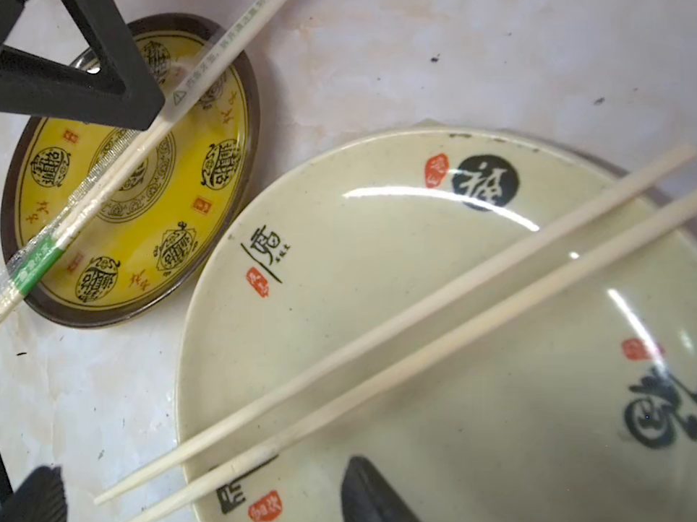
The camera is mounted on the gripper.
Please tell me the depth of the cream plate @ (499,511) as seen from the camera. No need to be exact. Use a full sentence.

Seen from the camera, the cream plate @ (499,511) lies at a depth of 15 centimetres.

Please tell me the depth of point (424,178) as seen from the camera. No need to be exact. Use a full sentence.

Seen from the camera, point (424,178) lies at a depth of 18 centimetres.

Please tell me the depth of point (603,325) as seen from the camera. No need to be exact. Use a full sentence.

Seen from the camera, point (603,325) lies at a depth of 16 centimetres.

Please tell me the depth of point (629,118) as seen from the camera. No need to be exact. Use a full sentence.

Seen from the camera, point (629,118) lies at a depth of 18 centimetres.

